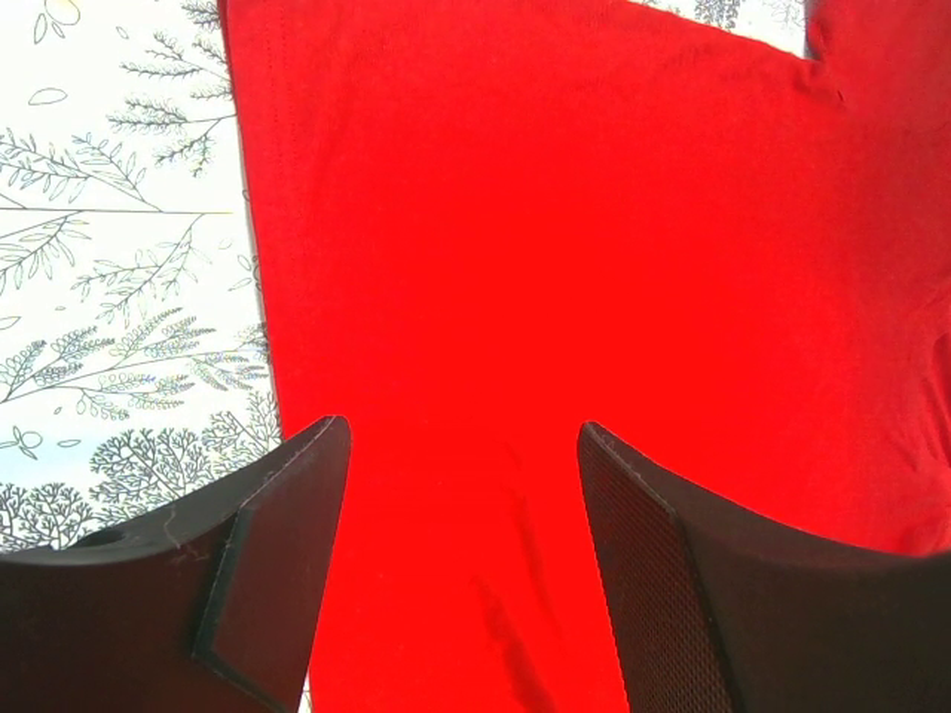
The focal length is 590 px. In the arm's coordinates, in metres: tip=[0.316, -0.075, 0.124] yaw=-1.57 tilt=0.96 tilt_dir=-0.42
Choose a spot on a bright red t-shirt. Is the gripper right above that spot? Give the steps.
Bright red t-shirt: pixel (543, 216)
Where the gripper would land: (330, 396)
Offset right in the picture: about 0.106 m
Offset up in the picture: about 0.085 m
Picture right, in the arm's axes = (cos(yaw), sin(yaw)) = (cos(-1.57), sin(-1.57)) = (0.001, -1.000)
Picture up, in the arm's axes = (-sin(yaw), cos(yaw)) = (1.000, 0.001)
Move = offset right * picture right + offset up * picture up = 0.106 * (0.001, -1.000) + 0.085 * (1.000, 0.001) = (0.085, -0.106) m
Target = tip + move = (0.316, -0.075) + (0.085, -0.106) = (0.401, -0.181) m
Distance to move = sqrt(0.085^2 + (-0.106)^2) = 0.136 m
Lined up (within 0.02 m)? 0.136 >= 0.02, so no
